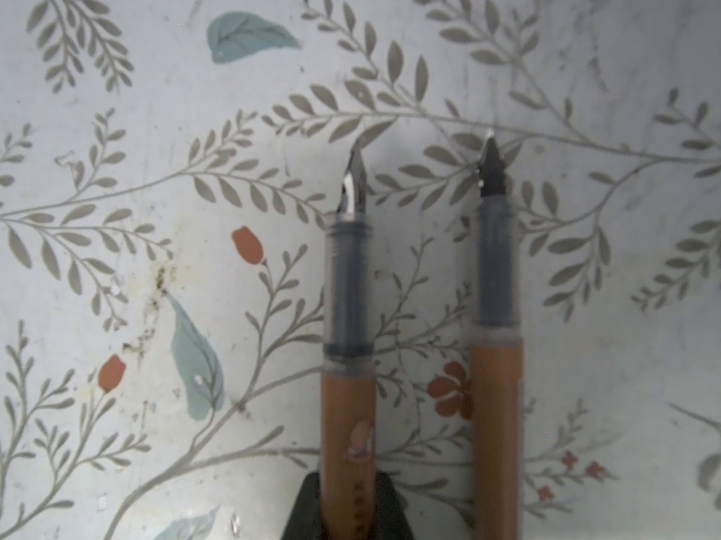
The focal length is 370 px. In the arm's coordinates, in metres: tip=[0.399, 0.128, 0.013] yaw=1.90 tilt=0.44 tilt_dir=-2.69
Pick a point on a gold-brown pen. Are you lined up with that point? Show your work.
Gold-brown pen: at (497, 358)
Going straight down, the gripper lands at: (354, 496)
Error right in the picture ~ 0.033 m
Error up in the picture ~ 0.036 m
Picture right, in the arm's axes = (cos(yaw), sin(yaw)) = (cos(1.90), sin(1.90)) = (-0.323, 0.946)
Picture up, in the arm's axes = (-sin(yaw), cos(yaw)) = (-0.946, -0.323)
Move = error right * picture right + error up * picture up = 0.033 * (-0.323, 0.946) + 0.036 * (-0.946, -0.323) = (-0.045, 0.020) m
Goal = tip + move = (0.399, 0.128) + (-0.045, 0.020) = (0.354, 0.148) m
Distance to move = sqrt((-0.045)**2 + 0.020**2) = 0.049 m
Lined up (within 0.02 m)? 0.049 >= 0.02, so no
